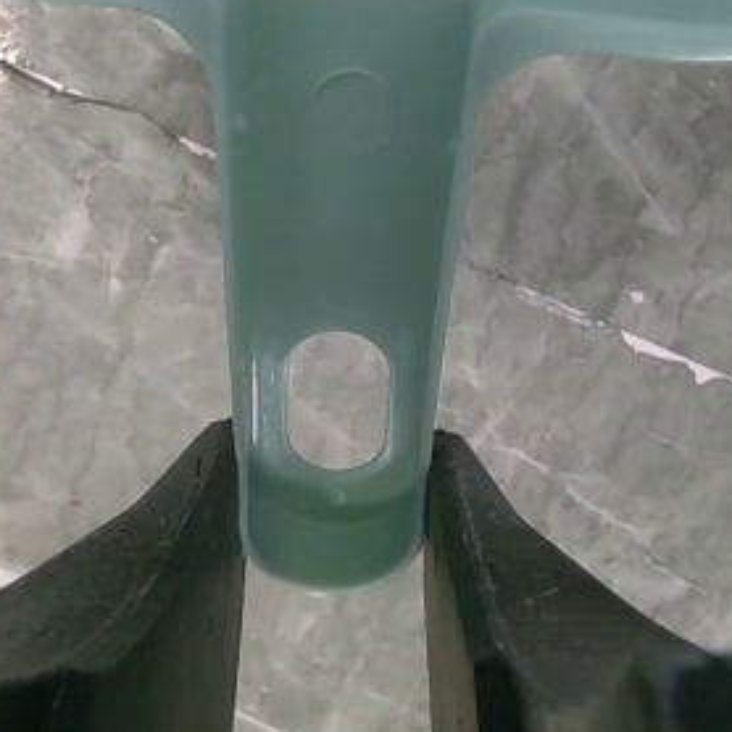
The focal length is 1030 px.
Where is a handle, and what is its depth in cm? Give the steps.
Location: (346, 111)
Opposite edges: (227, 272), (451, 272)
Size in pixels = 451 - 227 = 224 px
Real size ≈ 2.5 cm
Depth = focal length × real size / size in pixels = 1030 × 2.5 / 224 = 11.5 cm
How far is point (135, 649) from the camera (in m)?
0.073
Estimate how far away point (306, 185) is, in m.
0.110
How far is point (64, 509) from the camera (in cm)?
20.2
